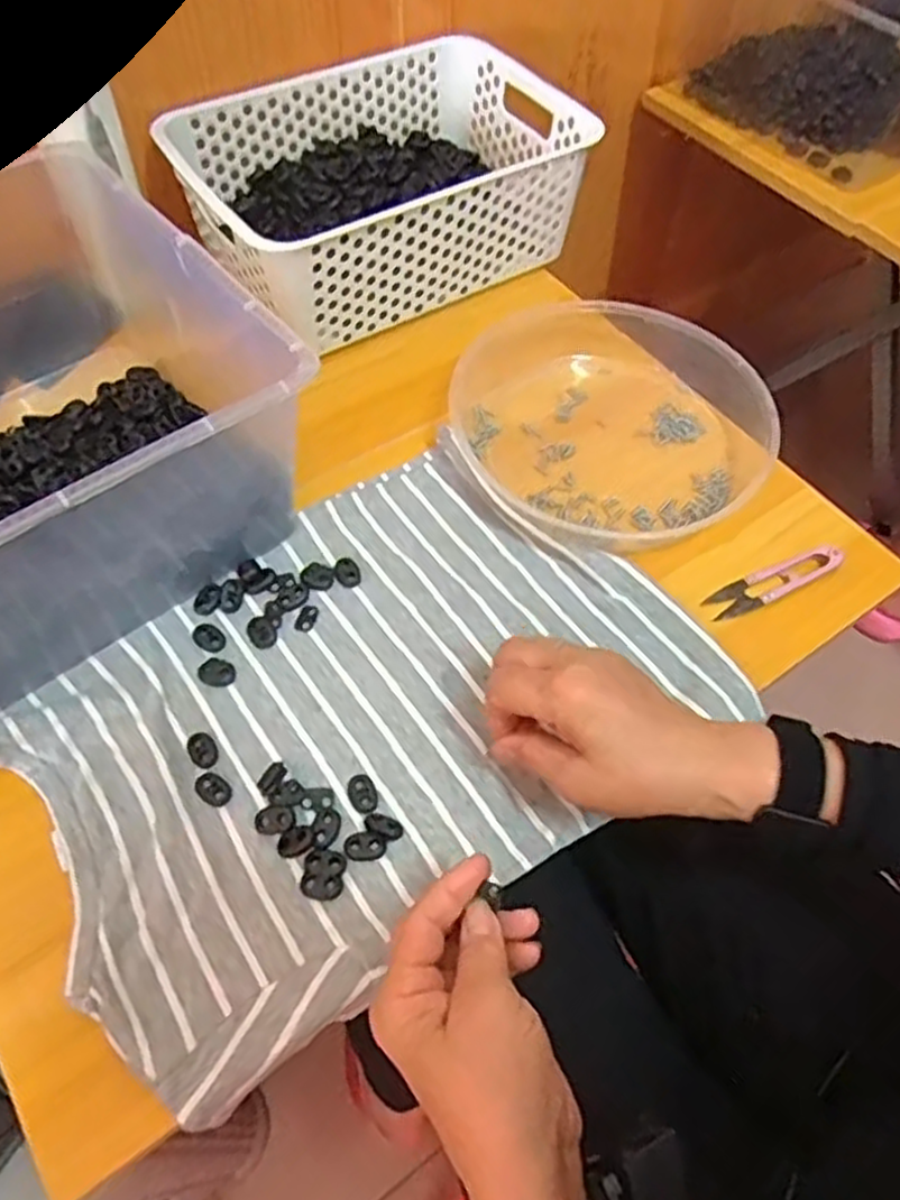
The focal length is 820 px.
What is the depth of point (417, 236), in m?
0.619
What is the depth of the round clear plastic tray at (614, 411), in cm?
59.1
